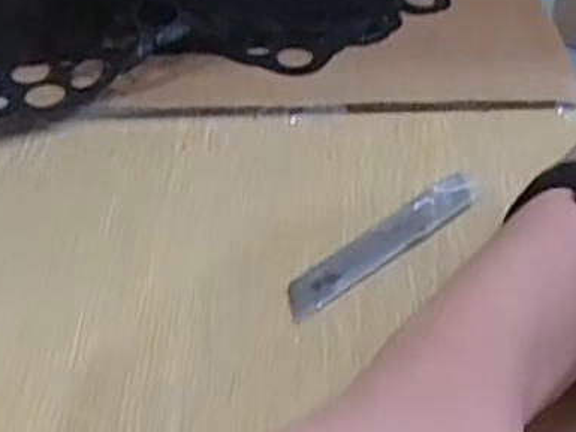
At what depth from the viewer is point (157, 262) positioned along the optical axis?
1.161ft

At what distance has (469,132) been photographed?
0.41 m

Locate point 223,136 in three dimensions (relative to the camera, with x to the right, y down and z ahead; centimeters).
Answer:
(-3.0, -3.7, 41.4)

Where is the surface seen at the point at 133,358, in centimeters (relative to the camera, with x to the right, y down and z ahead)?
(-5.4, 5.1, 31.3)

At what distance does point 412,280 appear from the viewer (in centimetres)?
34.0

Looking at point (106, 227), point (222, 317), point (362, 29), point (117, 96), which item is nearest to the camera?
point (222, 317)

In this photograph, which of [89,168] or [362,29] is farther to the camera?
[362,29]

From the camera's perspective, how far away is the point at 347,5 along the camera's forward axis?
0.49m

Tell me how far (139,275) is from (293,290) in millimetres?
63

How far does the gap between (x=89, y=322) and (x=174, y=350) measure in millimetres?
36

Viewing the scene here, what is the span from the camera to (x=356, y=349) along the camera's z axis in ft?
1.02

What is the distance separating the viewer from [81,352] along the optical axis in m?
0.32

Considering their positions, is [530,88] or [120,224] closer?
[120,224]

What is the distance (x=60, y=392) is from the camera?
30.2 centimetres

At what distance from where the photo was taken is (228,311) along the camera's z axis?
332 millimetres

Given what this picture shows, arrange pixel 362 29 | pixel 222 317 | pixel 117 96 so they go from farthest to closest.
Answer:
1. pixel 362 29
2. pixel 117 96
3. pixel 222 317

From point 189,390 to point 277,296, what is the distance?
5.4 centimetres

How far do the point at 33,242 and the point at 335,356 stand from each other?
14.0 cm

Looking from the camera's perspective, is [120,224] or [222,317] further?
[120,224]

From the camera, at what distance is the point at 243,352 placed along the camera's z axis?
315mm

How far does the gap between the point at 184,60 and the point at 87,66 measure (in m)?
0.05

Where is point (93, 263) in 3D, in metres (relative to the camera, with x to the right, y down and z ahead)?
(-0.078, 0.020, 0.359)

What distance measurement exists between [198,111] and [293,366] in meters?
0.16
